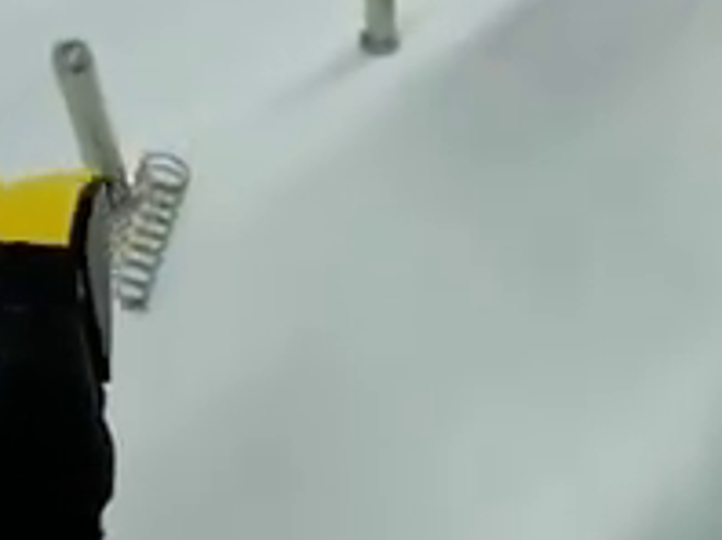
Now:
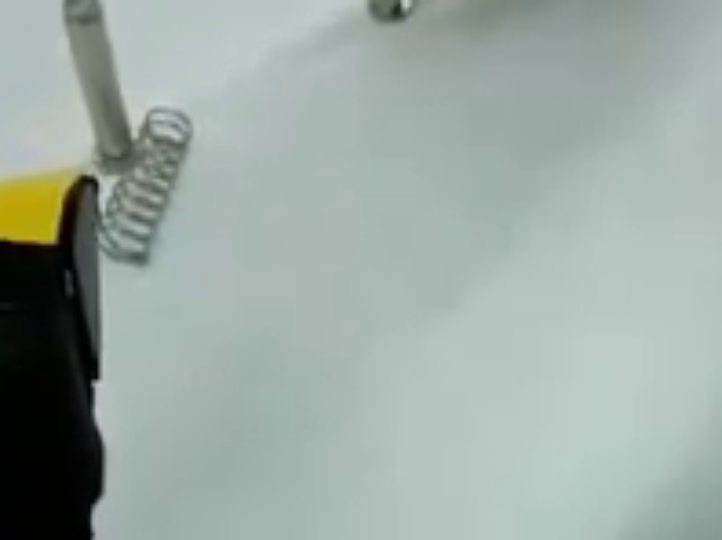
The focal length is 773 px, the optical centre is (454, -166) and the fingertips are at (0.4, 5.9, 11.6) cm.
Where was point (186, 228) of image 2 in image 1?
[184, 270]
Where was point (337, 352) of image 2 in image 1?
[339, 389]
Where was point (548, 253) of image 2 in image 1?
[547, 281]
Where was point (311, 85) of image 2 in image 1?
[307, 121]
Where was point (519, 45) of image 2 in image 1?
[515, 70]
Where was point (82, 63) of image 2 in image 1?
[74, 109]
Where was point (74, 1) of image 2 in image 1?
[64, 50]
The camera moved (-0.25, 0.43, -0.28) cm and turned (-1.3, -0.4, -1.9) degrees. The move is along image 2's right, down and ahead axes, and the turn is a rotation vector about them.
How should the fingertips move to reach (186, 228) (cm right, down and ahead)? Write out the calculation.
Match in image 1: (184, 270)
Lens distortion: too large to triangulate
Estimated depth ≈ 18.7 cm
Right of the camera ≈ -7.5 cm
Down from the camera ≈ 11.0 cm
Offset = (right, down, depth) - fingertips = (-7.5, 11.0, 18.7) - (0.4, 5.9, 11.6) = (-7.9, 5.1, 7.1) cm
Would the fingertips close on that exact spot? no
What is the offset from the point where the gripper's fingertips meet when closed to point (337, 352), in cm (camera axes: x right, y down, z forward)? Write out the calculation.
Match in image 1: (339, 389)
Lens distortion: too large to triangulate
Estimated depth ≈ 15.5 cm
Right of the camera ≈ -2.8 cm
Down from the camera ≈ 12.5 cm
Offset = (right, down, depth) - fingertips = (-2.8, 12.5, 15.5) - (0.4, 5.9, 11.6) = (-3.2, 6.6, 3.9) cm
Would the fingertips close on that exact spot? no
